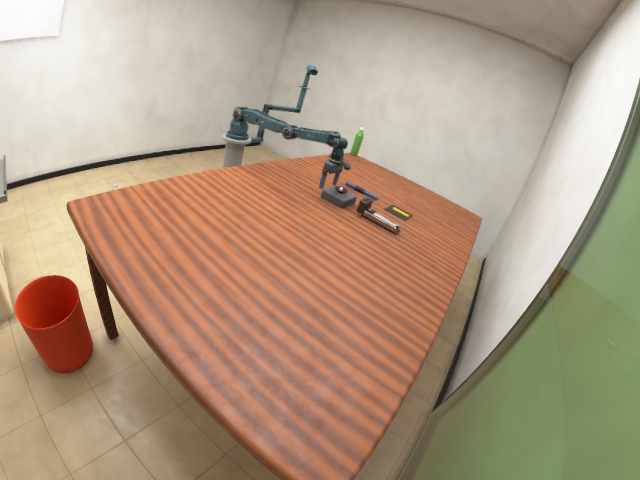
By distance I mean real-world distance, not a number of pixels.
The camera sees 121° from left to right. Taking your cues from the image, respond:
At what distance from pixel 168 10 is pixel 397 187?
3.200 metres

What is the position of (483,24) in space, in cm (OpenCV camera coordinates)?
(187.5, -247.1, 249.3)

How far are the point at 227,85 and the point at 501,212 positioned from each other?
4000mm

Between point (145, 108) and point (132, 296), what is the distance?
3.295m

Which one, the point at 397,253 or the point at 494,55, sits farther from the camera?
the point at 494,55

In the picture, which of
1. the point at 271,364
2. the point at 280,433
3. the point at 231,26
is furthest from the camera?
the point at 231,26

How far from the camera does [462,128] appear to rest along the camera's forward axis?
3152 mm

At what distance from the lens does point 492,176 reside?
3.116m

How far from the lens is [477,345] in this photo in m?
1.604

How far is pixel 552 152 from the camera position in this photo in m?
2.044

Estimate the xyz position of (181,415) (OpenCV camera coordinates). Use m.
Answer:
(-0.629, 0.797, 1.114)

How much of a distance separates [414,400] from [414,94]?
3.347 m

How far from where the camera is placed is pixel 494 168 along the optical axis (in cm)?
307.5

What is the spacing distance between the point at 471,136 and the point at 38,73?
4735mm

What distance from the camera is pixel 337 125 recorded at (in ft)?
13.365

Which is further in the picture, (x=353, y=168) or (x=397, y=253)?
(x=353, y=168)

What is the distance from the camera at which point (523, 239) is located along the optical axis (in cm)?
188.9

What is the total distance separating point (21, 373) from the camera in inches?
34.19

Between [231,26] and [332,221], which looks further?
[231,26]

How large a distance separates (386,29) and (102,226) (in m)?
3.941

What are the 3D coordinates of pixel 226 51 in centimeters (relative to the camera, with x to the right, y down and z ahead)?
(-126.7, -255.4, 341.7)

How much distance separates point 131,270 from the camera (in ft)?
2.418

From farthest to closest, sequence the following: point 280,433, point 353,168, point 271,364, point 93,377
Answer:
point 353,168 → point 93,377 → point 271,364 → point 280,433
